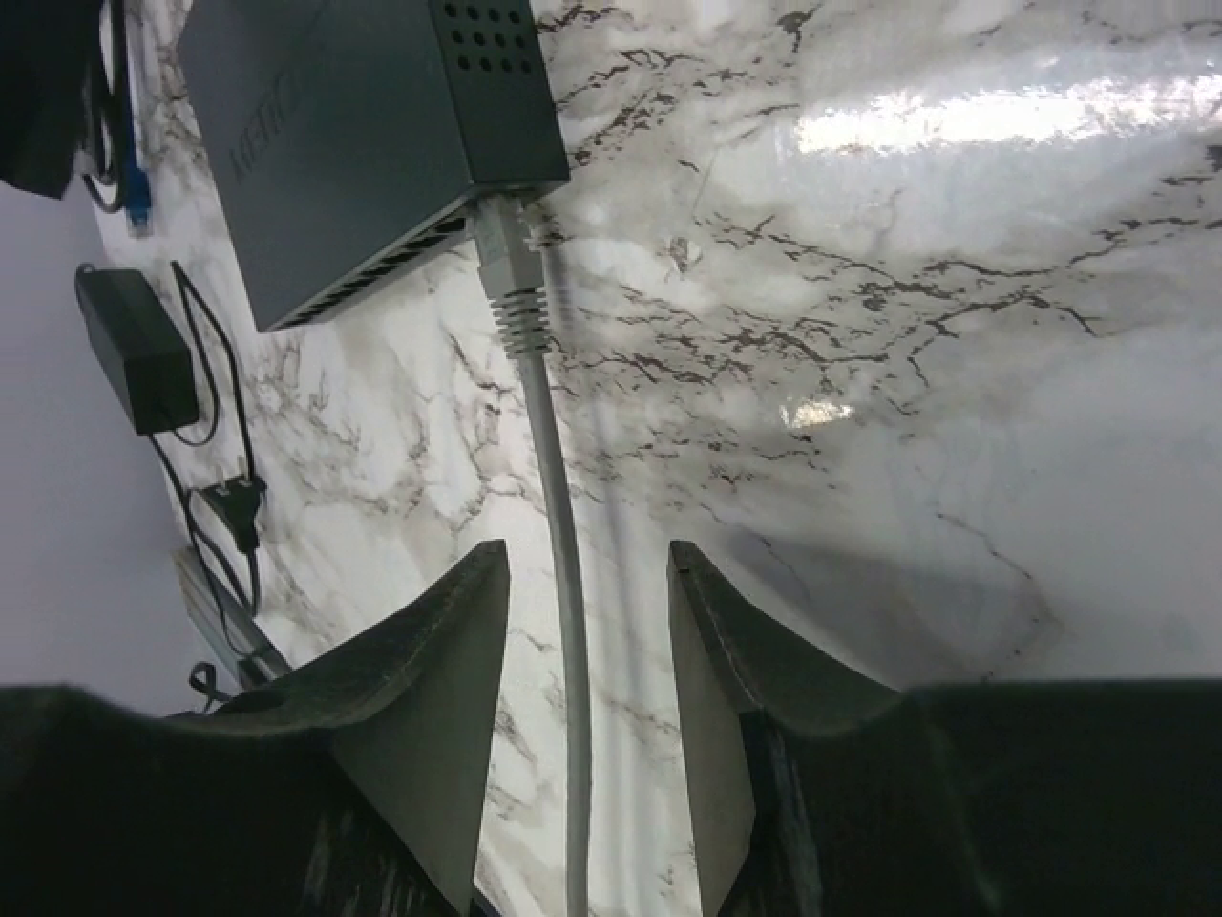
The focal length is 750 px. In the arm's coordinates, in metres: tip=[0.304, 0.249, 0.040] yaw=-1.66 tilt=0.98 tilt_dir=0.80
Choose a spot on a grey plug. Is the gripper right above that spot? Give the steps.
Grey plug: at (506, 249)
Where the gripper would land: (673, 528)
Gap right in the picture ≈ -0.030 m
Gap up in the picture ≈ 0.059 m
Picture right, in the arm's axes = (cos(yaw), sin(yaw)) = (cos(-1.66), sin(-1.66)) = (-0.089, -0.996)
Picture up, in the arm's axes = (-sin(yaw), cos(yaw)) = (0.996, -0.089)
Move = gap right × picture right + gap up × picture up = -0.030 × (-0.089, -0.996) + 0.059 × (0.996, -0.089) = (0.061, 0.025) m
Goal = tip + move = (0.304, 0.249) + (0.061, 0.025) = (0.365, 0.274) m
Length of the move = √(0.061² + 0.025²) = 0.066 m
Lined up (within 0.02 m)? 0.066 ≥ 0.02, so no
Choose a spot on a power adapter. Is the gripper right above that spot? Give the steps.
Power adapter: at (134, 344)
Where the gripper would land: (673, 528)
Gap right in the picture ≈ -0.415 m
Gap up in the picture ≈ -0.005 m (as if seen from straight overhead; perspective puts the point's pixel above the landing spot)
Picture right, in the arm's axes = (cos(yaw), sin(yaw)) = (cos(-1.66), sin(-1.66)) = (-0.089, -0.996)
Picture up, in the arm's axes = (-sin(yaw), cos(yaw)) = (0.996, -0.089)
Move = gap right × picture right + gap up × picture up = -0.415 × (-0.089, -0.996) + (-0.005) × (0.996, -0.089) = (0.032, 0.414) m
Goal = tip + move = (0.304, 0.249) + (0.032, 0.414) = (0.336, 0.663) m
Length of the move = √(0.032² + 0.414²) = 0.415 m
Lined up (within 0.02 m)? 0.415 ≥ 0.02, so no
